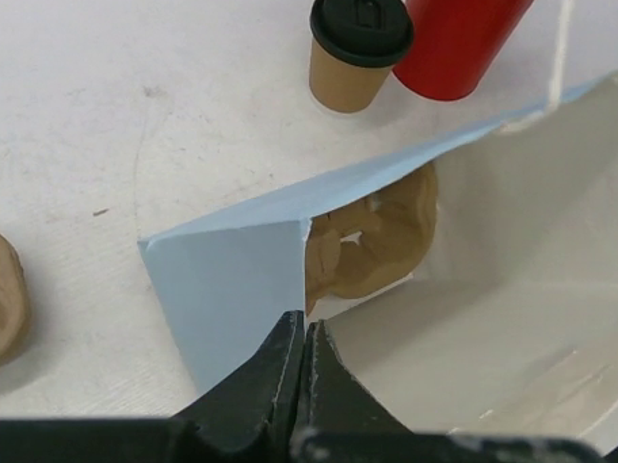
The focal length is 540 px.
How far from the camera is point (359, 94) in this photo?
486mm

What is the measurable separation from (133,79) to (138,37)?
51 millimetres

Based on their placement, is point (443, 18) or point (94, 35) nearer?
point (443, 18)

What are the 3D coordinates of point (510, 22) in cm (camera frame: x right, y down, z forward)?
(17.7, -18.4, 47.4)

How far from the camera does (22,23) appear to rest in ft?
1.663

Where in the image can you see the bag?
(225, 295)

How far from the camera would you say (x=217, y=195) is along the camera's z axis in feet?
1.523

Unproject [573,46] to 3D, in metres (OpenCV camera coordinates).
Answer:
(0.314, -0.218, 0.632)

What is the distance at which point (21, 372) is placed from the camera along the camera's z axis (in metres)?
0.375

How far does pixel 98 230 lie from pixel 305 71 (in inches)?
10.05

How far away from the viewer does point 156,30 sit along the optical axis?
532 mm

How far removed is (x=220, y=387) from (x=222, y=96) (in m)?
0.451

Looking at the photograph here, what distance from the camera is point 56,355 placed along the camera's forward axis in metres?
0.384

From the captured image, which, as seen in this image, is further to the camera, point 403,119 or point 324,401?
point 403,119

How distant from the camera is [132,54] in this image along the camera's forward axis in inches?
20.23

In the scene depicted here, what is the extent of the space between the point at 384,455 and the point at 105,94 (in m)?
0.513

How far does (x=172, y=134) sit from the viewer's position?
48.3 centimetres

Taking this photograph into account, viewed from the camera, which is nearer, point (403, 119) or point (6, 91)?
point (6, 91)
